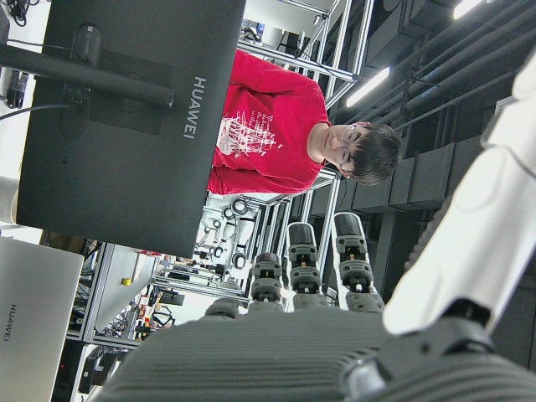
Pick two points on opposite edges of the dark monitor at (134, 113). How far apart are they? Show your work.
Physical size ≈ 30.9 cm
Edge pixels: (34, 94), (218, 129)
Size in the image = √((218 - 34)² + (129 - 94)²) = 187 px
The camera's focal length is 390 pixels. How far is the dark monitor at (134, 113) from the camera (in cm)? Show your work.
Depth = focal length × physical size / size in the image = 390 × 30.9 / 187 = 64.4 cm
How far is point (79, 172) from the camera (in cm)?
65.6
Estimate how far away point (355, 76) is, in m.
2.261
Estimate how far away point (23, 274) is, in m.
0.730
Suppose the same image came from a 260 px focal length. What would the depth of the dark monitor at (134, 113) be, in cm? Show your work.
Depth = focal length × physical size / size in the image = 260 × 30.9 / 187 = 43.0 cm
